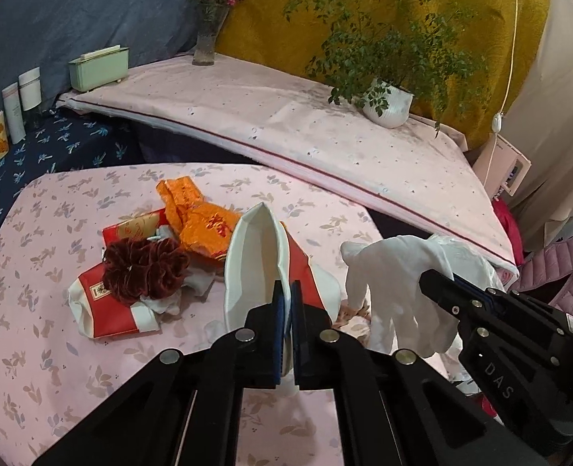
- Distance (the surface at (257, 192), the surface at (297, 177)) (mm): 87
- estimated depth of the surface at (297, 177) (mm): 420
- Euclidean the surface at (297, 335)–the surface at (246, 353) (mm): 19
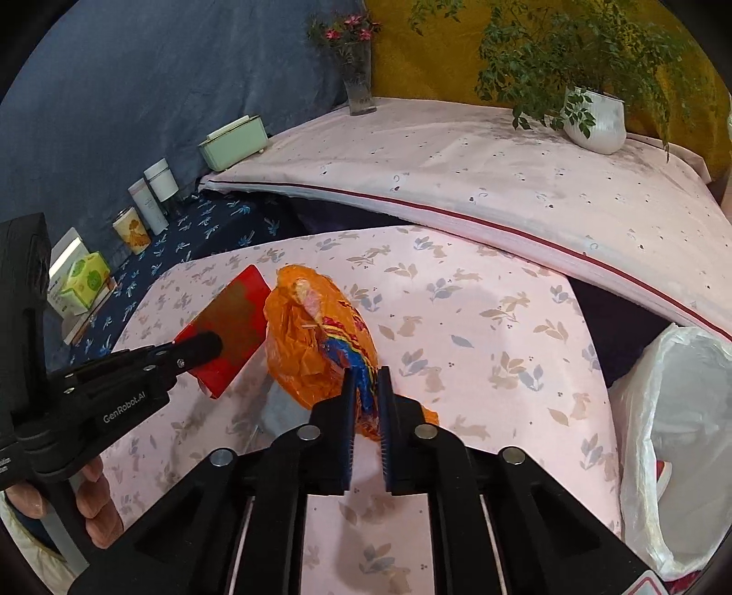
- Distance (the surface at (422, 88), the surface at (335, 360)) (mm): 1064
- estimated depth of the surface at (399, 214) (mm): 347
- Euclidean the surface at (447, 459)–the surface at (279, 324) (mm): 93
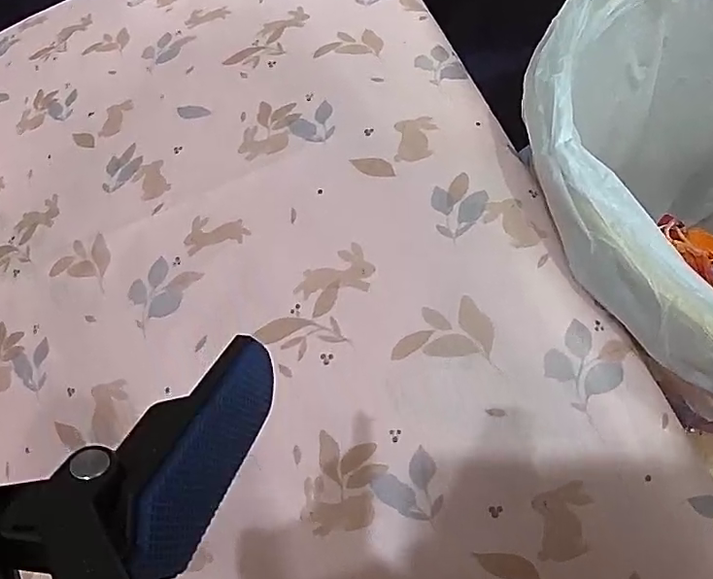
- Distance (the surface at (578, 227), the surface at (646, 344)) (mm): 46
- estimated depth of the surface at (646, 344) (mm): 179
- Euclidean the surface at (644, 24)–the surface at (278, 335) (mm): 232
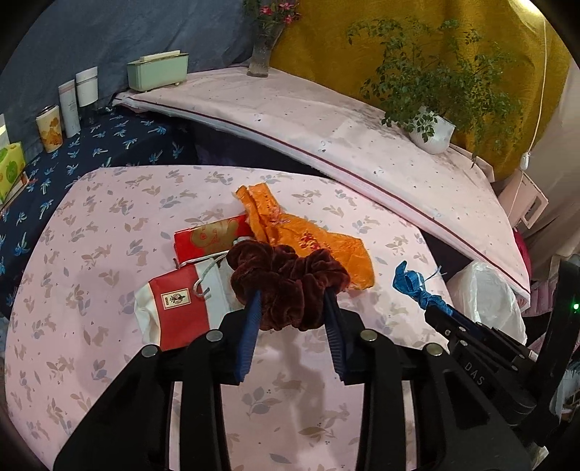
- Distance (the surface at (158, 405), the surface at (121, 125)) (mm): 723
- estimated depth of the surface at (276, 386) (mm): 169
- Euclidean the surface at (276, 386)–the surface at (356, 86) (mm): 1061
